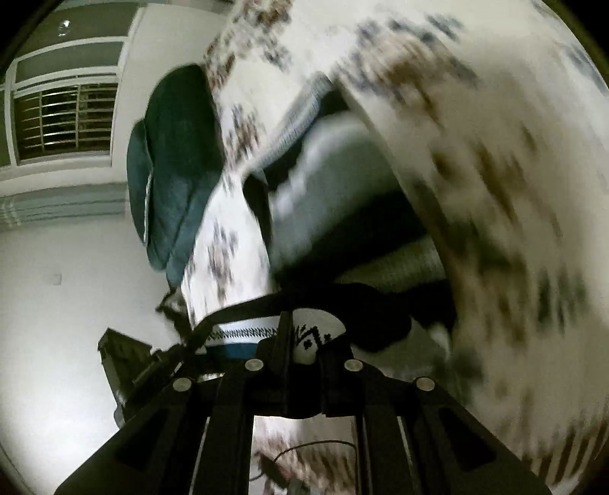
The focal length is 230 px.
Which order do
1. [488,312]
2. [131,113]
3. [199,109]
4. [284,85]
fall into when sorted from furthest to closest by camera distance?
[131,113]
[199,109]
[284,85]
[488,312]

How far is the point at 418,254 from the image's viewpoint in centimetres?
20.1

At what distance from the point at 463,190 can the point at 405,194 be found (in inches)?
2.43

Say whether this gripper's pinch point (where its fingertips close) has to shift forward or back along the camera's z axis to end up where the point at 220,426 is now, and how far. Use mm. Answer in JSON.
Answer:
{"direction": "back", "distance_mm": 80}

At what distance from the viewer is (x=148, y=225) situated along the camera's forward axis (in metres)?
0.75

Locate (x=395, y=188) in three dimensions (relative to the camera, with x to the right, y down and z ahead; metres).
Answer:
(0.088, -0.068, 0.210)

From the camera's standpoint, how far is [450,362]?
186 millimetres

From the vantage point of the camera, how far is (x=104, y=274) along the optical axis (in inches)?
59.75

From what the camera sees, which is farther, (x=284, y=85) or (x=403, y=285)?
(x=284, y=85)

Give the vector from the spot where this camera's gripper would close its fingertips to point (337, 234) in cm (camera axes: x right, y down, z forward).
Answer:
(3.3, -6.2, 12.5)

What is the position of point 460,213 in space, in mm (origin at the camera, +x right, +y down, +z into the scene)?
(143, -41, 179)

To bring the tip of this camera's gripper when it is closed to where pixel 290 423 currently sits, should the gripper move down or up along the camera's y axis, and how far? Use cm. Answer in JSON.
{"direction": "down", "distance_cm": 32.5}

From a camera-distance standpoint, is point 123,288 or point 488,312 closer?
point 488,312

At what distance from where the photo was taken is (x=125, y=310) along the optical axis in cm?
156.6

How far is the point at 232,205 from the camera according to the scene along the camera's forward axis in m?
0.50

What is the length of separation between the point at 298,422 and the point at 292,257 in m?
0.35

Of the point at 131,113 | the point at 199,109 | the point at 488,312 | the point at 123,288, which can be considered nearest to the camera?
the point at 488,312

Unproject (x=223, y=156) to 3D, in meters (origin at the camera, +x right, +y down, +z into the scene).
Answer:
(-0.208, -0.258, 0.530)

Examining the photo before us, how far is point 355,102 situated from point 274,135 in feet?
0.55

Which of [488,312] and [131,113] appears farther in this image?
[131,113]

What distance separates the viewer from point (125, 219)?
5.727 feet

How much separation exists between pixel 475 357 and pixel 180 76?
110.2 centimetres

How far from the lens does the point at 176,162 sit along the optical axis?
20.64 inches

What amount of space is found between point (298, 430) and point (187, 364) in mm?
334

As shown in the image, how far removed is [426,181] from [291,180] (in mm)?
179

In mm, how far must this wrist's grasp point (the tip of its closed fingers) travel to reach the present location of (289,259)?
188

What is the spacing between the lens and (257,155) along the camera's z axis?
405 mm
